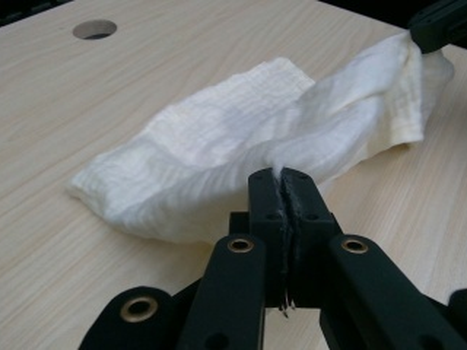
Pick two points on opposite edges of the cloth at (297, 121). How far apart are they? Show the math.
Real span ≈ 26.2 cm
Opposite edges: (103, 217), (441, 51)
Span in the image = √((441 - 103)² + (217 - 51)²) = 377 px
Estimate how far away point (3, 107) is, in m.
0.278
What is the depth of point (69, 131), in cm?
26.4
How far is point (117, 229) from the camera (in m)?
0.210
